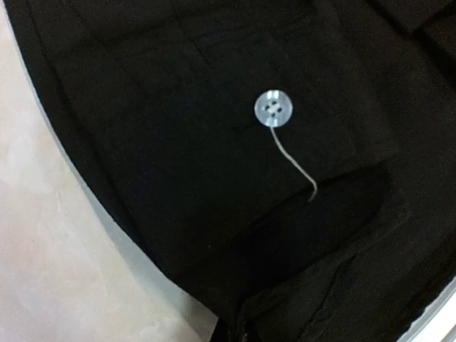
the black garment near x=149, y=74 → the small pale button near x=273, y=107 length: 4.4 centimeters
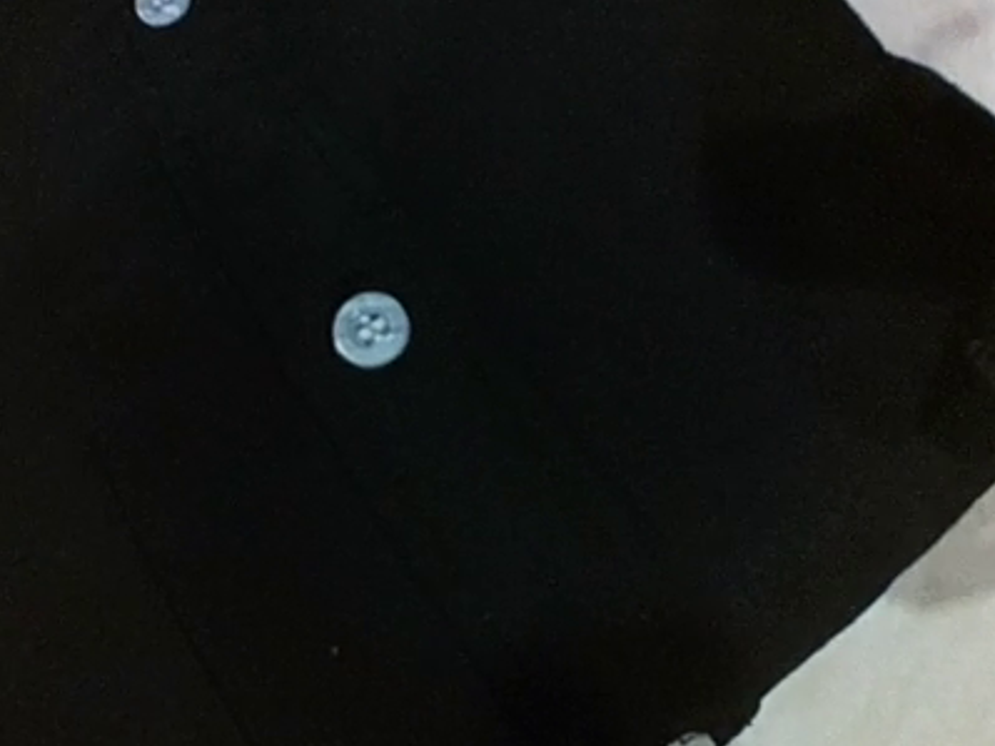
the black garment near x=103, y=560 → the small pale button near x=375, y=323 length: 5.6 centimeters
